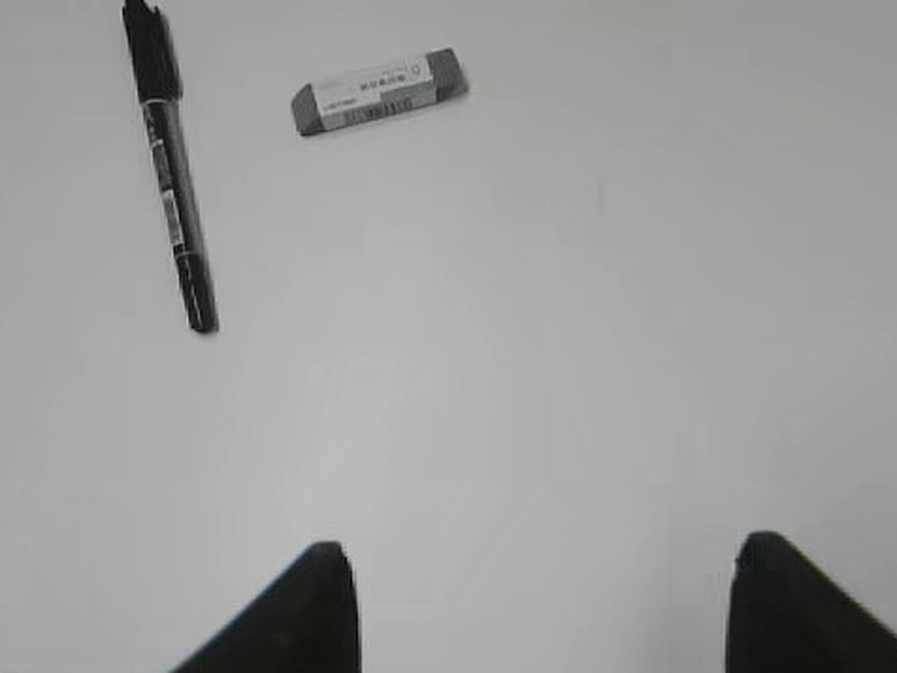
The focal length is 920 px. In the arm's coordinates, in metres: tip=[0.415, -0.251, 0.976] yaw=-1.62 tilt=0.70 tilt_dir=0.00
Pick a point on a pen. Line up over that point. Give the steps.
Pen: at (172, 163)
Where the gripper would land: (559, 651)
Offset right in the image: about -0.139 m
Offset up in the image: about 0.173 m
Image right, in the arm's axes = (cos(yaw), sin(yaw)) = (cos(-1.62), sin(-1.62)) = (-0.049, -0.999)
Image up, in the arm's axes = (-sin(yaw), cos(yaw)) = (0.999, -0.049)
Move = offset right * image right + offset up * image up = -0.139 * (-0.049, -0.999) + 0.173 * (0.999, -0.049) = (0.180, 0.130) m
Goal = tip + move = (0.415, -0.251) + (0.180, 0.130) = (0.595, -0.121) m
Length of the move = sqrt(0.180^2 + 0.130^2) = 0.222 m
Lined up to begin with (within 0.02 m)? 0.222 >= 0.02, so no
